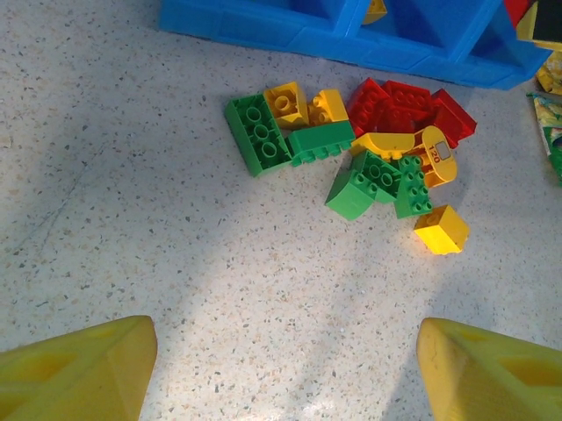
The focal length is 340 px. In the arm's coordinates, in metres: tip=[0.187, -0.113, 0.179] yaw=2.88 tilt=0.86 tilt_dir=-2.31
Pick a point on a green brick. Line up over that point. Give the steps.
Green brick: at (258, 136)
Spot straight below the gripper: (172, 315)
Offset right in the image: about 0.052 m
Offset up in the image: about 0.140 m
Image right, in the arm's axes = (cos(yaw), sin(yaw)) = (cos(2.88), sin(2.88)) = (-0.966, 0.259)
Image up, in the arm's axes = (-sin(yaw), cos(yaw)) = (-0.259, -0.966)
Move = offset right * image right + offset up * image up = 0.052 * (-0.966, 0.259) + 0.140 * (-0.259, -0.966) = (-0.086, -0.122) m
New position = tip + move = (0.187, -0.113) + (-0.086, -0.122) = (0.101, -0.235) m
Length of the move = sqrt((-0.086)^2 + (-0.122)^2) = 0.149 m
Lined up before the move (within 0.02 m)? 0.149 >= 0.02, so no
